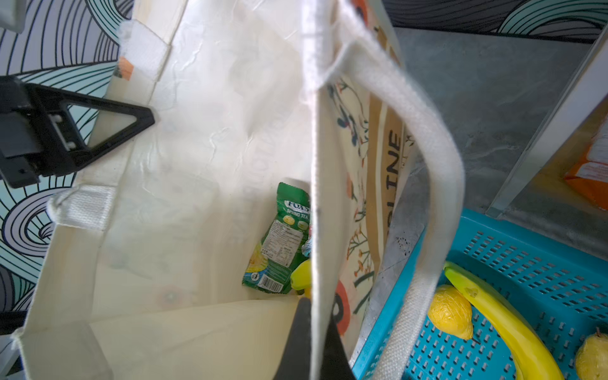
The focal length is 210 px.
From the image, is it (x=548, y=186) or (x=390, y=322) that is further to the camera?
(x=390, y=322)

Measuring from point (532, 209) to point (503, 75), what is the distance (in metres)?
0.24

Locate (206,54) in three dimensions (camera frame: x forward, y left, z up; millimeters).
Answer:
(217, 107, 126)

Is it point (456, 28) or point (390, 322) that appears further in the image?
point (456, 28)

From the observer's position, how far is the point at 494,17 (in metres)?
0.42

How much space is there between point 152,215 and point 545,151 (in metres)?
0.37

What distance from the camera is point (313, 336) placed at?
0.211ft

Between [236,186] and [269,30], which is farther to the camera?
[236,186]

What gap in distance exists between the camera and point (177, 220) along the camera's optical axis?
0.889 ft

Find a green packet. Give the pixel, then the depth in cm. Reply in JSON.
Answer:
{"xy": [282, 243], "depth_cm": 30.7}

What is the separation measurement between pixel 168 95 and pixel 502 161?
1.569 ft

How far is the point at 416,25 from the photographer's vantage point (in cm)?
51.7

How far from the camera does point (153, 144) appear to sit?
23.9 cm

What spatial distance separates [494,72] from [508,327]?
399mm

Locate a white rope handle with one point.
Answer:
(437, 165)

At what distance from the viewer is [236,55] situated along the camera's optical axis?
0.719 feet

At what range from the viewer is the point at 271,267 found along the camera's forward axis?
0.997 ft

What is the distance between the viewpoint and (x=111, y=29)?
38.9cm

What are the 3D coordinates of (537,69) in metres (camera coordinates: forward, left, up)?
(0.366, -0.387, 0.190)
